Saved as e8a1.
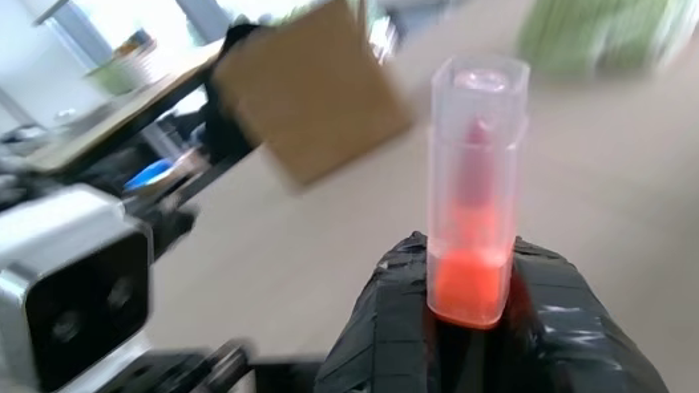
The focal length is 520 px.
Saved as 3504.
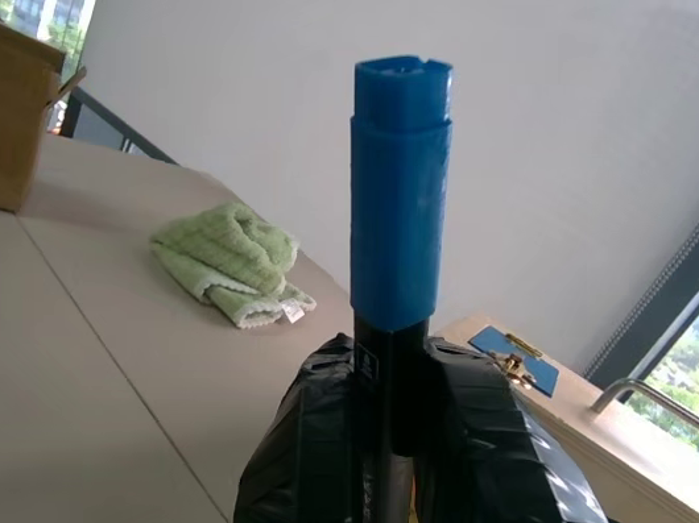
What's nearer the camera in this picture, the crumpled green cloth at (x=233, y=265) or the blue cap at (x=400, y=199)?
the blue cap
